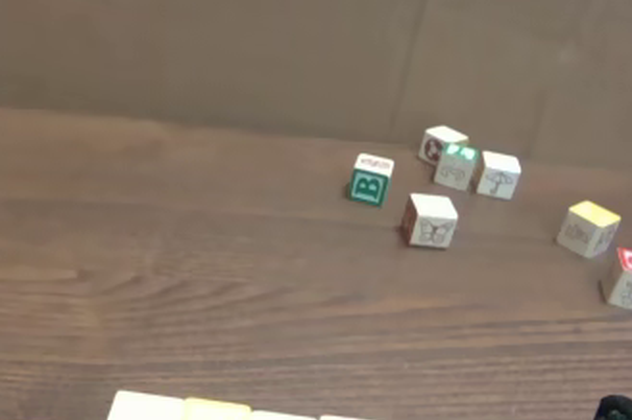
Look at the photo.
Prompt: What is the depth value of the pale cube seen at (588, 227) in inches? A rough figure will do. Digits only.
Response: 19

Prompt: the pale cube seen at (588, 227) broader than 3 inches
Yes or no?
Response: no

